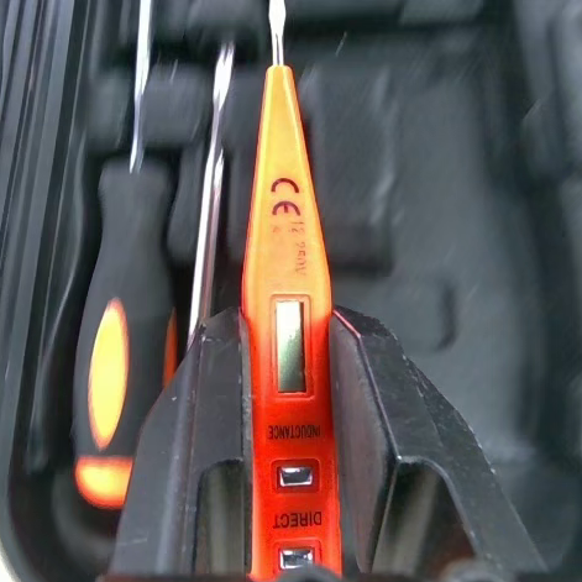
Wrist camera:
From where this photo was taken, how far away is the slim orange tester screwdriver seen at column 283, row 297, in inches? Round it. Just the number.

4

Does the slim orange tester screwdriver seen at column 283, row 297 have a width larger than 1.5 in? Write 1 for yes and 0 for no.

0

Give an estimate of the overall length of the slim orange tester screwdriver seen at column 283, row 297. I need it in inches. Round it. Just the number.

4

